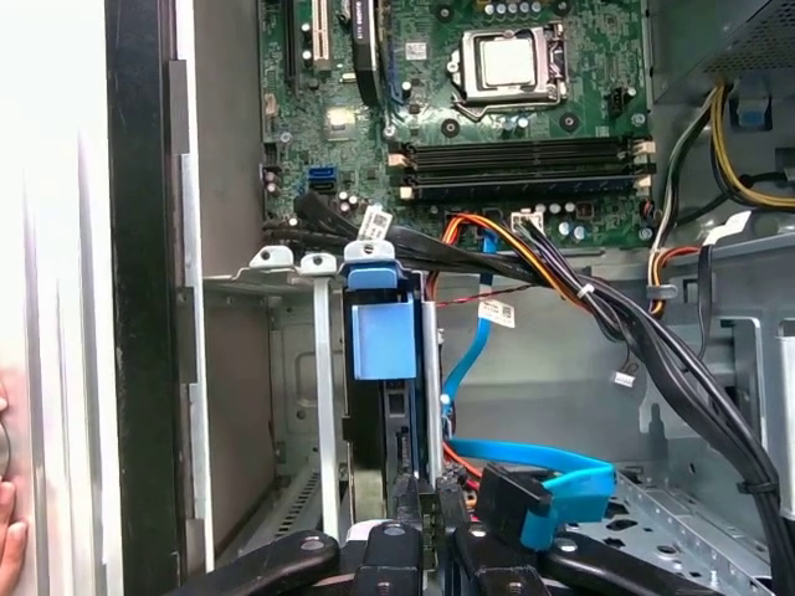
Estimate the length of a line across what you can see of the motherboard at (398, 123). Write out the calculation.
Actual span ≈ 24.5 cm
Edge pixels: (262, 123), (650, 123)
Span in pixels = 650 - 262 = 388 px
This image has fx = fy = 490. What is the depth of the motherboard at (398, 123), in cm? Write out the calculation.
Depth = focal length · actual span / span in pixels = 490 · 24.5 / 388 = 30.9 cm
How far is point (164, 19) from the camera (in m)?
0.16
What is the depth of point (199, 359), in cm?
16.1
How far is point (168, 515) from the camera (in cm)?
15.4
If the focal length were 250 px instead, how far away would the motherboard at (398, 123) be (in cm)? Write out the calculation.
Depth = focal length · actual span / span in pixels = 250 · 24.5 / 388 = 15.8 cm
